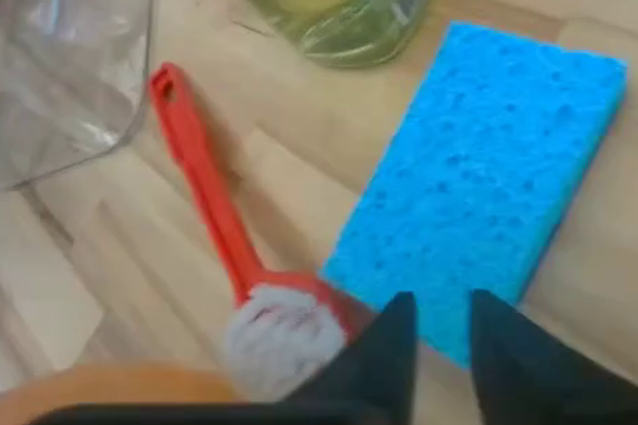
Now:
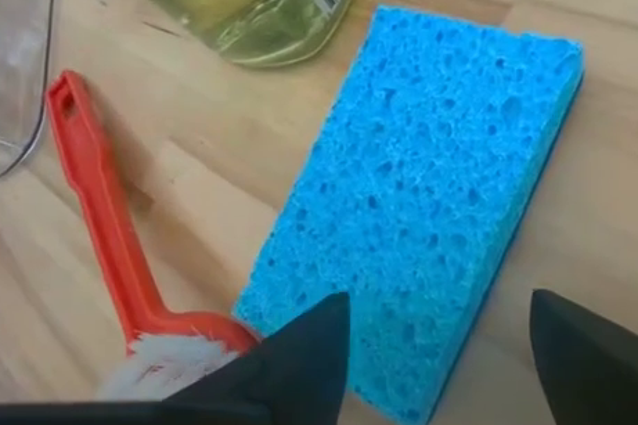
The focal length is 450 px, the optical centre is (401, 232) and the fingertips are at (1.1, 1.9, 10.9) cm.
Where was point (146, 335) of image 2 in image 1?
[260, 285]
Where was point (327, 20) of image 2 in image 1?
[402, 27]
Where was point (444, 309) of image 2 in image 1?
[501, 276]
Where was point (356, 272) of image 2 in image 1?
[427, 244]
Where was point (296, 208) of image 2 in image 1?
[377, 189]
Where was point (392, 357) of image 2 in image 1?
[455, 314]
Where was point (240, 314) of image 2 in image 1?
[326, 275]
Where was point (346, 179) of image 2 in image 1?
[420, 167]
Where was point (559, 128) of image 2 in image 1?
[605, 132]
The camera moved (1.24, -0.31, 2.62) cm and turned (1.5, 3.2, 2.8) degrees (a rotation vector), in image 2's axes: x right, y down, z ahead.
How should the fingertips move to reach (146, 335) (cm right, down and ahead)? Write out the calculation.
Same point in image 1: (260, 285)
Lens distortion: small
Without the rotation = (260, 285) rotated by (-1.5, -3.2, -2.8) degrees = (234, 306)
Shift in x = 234 - 146 = 88 px
Pixels from centre = 234 - 401 = -167 px
Depth = (focal length · move right - pixels from centre · move ahead) / shift = (450 · 1.24 - (-167) · 2.62) / 88 = (558 - (-437.54)) / 88 = 995.54 / 88 = 11.3 cm
Right of the camera = (x - centre x) · depth / focal length = (146 - 401) · 11.3 / 450 = -6.4 cm
Down from the camera = (y - centre y) · depth / focal length = (335 - 232) · 11.3 / 450 = 2.6 cm
Offset = (right, down, depth) - fingertips = (-6.4, 2.6, 11.3) - (1.1, 1.9, 10.9) = (-7.5, 0.7, 0.4) cm
Would closing now pinch that exact spot? no
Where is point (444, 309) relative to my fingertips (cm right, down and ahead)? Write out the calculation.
Same point in image 1: (501, 276)
Lens distortion: small
Without the rotation = (501, 276) rotated by (-1.5, -3.2, -2.8) degrees = (477, 283)
Shift in x = 477 - 444 = 33 px
Pixels from centre = 477 - 401 = 76 px
Depth = (focal length · move right - pixels from centre · move ahead) / shift = (450 · 1.24 - 76 · 2.62) / 33 = (558 - 199.12) / 33 = 358.88 / 33 = 10.9 cm
Right of the camera = (x - centre x) · depth / focal length = (444 - 401) · 10.9 / 450 = 1.0 cm
Down from the camera = (y - centre y) · depth / focal length = (309 - 232) · 10.9 / 450 = 1.9 cm
Offset = (right, down, depth) - fingertips = (1.0, 1.9, 10.9) - (1.1, 1.9, 10.9) = (-0.1, 0.0, 0.0) cm
Would closing now pinch that exact spot? yes
